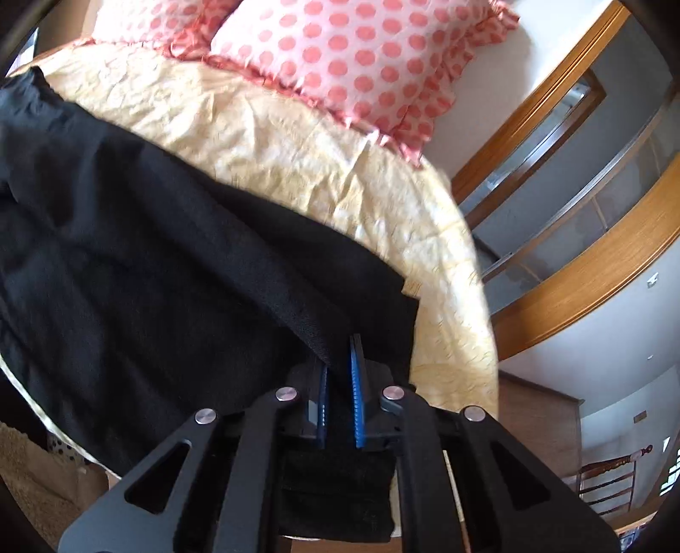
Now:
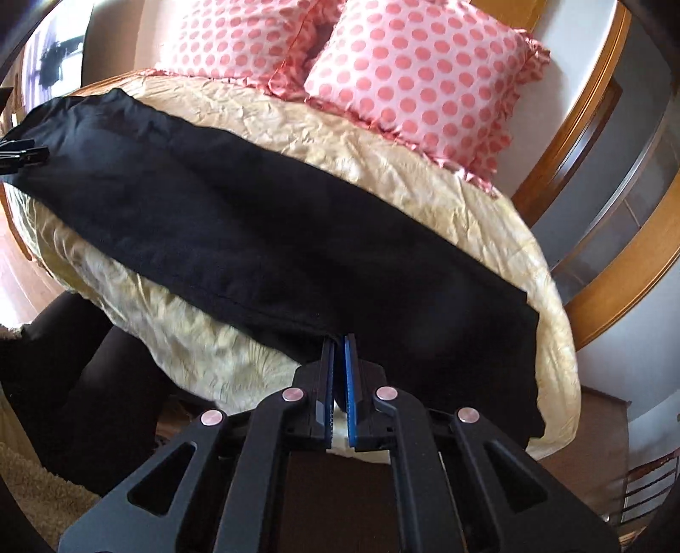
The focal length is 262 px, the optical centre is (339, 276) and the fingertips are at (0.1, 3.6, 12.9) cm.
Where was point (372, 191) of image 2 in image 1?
[186, 153]
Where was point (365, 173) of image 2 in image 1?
[199, 130]
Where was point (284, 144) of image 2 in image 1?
[129, 108]
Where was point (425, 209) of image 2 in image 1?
[268, 171]
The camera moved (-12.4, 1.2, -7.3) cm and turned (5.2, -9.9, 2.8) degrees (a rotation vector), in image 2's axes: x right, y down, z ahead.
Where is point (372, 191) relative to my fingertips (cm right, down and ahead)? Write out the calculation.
Match in image 1: (186, 153)
Lens distortion: too large to triangulate
Estimated depth ≈ 26.2 cm
Right of the camera ≈ 3.4 cm
Down from the camera ≈ -8.9 cm
Offset = (right, down, depth) - fingertips = (3.4, -8.9, 26.2) - (0.1, 3.6, 12.9) = (3.3, -12.5, 13.3) cm
Would closing now pinch that exact spot? no
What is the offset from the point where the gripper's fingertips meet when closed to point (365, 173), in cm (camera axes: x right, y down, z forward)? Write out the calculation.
Match in image 1: (199, 130)
Lens distortion: too large to triangulate
Estimated depth ≈ 28.2 cm
Right of the camera ≈ 2.9 cm
Down from the camera ≈ -11.7 cm
Offset = (right, down, depth) - fingertips = (2.9, -11.7, 28.2) - (0.1, 3.6, 12.9) = (2.8, -15.3, 15.3) cm
Would closing now pinch that exact spot? no
